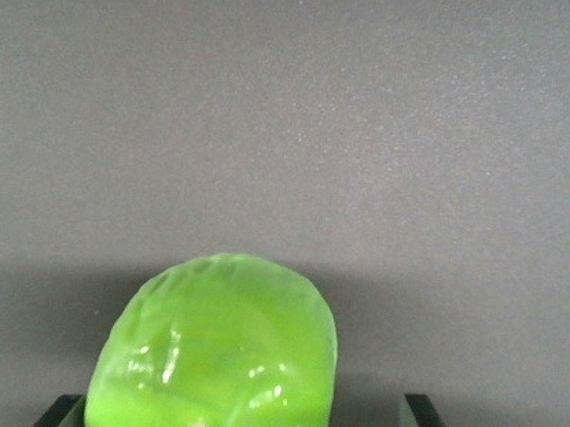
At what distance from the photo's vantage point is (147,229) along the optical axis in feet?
0.607

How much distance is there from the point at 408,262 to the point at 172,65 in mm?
106

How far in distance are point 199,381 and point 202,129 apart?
96 millimetres

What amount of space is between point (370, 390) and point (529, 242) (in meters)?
0.074

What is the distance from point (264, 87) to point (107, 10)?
6.1 centimetres

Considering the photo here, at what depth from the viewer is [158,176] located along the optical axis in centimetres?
18.4

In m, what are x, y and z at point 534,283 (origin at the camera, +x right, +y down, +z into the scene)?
(0.085, 0.024, 0.182)

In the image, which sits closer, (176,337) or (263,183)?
(176,337)

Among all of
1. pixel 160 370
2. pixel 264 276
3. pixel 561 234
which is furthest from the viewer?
pixel 561 234

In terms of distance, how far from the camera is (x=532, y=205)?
0.594 ft

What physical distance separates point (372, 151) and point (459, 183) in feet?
0.102

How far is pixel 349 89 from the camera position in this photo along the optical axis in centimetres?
18.2

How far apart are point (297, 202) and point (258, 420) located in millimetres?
84

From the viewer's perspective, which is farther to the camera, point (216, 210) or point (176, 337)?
point (216, 210)

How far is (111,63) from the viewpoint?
18.4 cm

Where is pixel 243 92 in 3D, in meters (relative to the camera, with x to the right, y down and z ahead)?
(-0.014, -0.041, 0.183)

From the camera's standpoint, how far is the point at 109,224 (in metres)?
0.185

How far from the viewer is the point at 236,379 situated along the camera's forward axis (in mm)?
115

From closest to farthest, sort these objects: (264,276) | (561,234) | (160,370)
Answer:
(160,370)
(264,276)
(561,234)

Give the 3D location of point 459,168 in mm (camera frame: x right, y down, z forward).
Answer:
(59, -15, 181)

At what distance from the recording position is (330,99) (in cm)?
18.2

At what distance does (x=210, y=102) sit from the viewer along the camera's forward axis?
18.3 centimetres

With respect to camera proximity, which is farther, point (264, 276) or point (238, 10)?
point (238, 10)
